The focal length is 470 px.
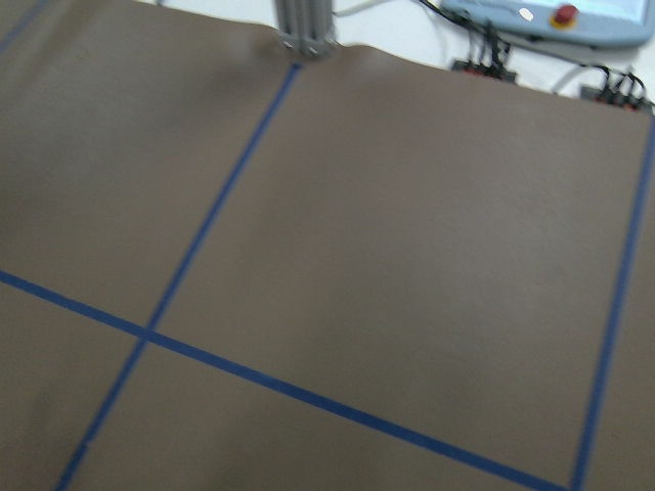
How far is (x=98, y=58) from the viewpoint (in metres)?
0.59

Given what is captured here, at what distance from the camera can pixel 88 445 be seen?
411 mm

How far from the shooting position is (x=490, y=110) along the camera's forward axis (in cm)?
51.4

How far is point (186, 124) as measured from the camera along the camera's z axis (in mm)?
537

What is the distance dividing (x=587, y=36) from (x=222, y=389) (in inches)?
25.65

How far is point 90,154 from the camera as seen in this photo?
20.90 inches

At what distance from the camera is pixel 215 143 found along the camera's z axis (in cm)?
52.4

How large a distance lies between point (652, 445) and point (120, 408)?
1.475 feet

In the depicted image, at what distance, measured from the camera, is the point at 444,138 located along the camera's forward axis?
1.654ft

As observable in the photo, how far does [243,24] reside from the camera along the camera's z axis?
0.59 metres

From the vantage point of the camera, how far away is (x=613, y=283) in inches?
16.98

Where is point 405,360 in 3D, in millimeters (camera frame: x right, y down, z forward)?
(69, 104, 419)

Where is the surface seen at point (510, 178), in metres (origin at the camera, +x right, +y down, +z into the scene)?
(0.185, -0.066, 0.480)

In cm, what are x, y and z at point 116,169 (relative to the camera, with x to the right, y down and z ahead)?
(-23.3, -8.2, 52.1)

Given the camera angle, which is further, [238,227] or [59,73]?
[59,73]

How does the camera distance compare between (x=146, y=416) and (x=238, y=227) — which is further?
(x=238, y=227)

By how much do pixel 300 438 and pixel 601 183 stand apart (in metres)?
0.38

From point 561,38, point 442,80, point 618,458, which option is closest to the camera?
point 618,458

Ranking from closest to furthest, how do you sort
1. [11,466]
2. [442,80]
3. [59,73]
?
[11,466]
[442,80]
[59,73]

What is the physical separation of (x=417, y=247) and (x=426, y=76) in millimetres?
211

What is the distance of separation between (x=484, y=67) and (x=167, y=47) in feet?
1.34

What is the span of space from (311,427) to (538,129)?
1.241 ft

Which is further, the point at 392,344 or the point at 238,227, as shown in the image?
the point at 238,227
